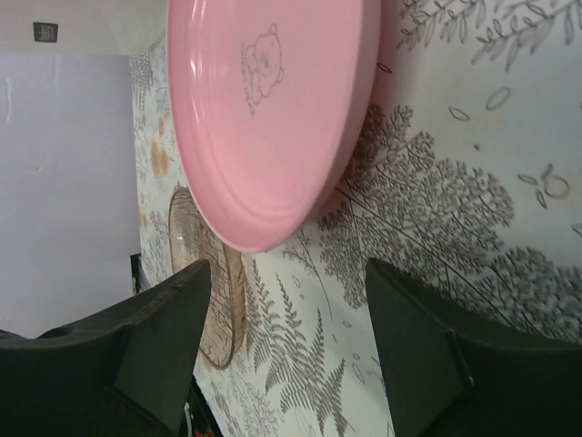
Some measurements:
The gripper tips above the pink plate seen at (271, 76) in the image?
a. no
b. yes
a
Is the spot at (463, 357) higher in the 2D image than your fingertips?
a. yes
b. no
b
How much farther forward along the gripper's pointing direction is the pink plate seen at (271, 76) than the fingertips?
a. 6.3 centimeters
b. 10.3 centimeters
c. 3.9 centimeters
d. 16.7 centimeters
b
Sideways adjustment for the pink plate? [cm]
1.0 centimeters left
